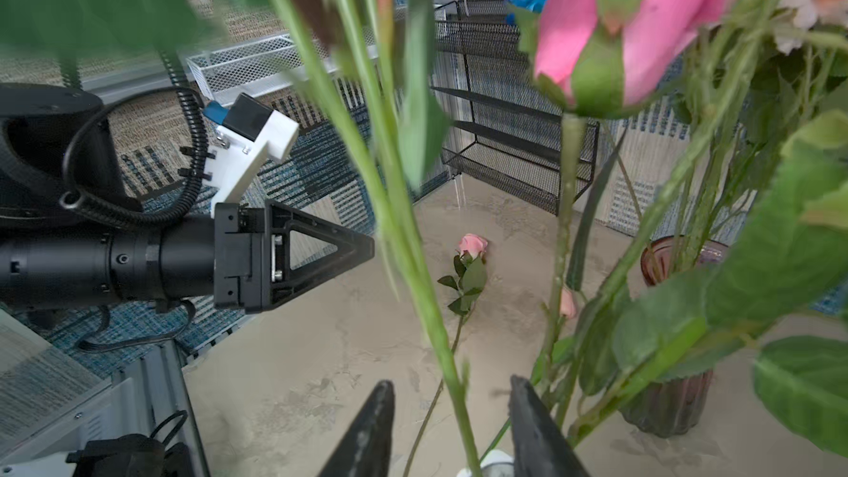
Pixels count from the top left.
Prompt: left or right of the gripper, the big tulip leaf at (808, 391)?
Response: right

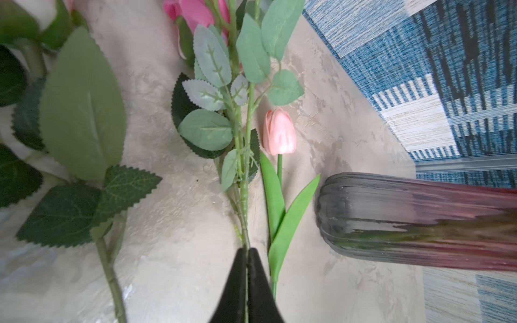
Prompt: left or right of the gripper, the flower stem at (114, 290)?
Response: left

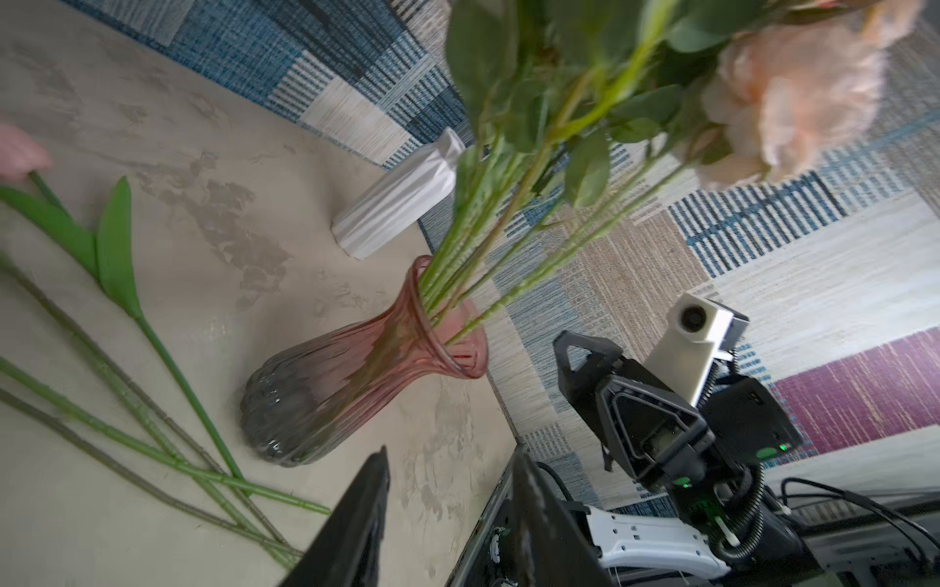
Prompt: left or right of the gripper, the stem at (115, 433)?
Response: left

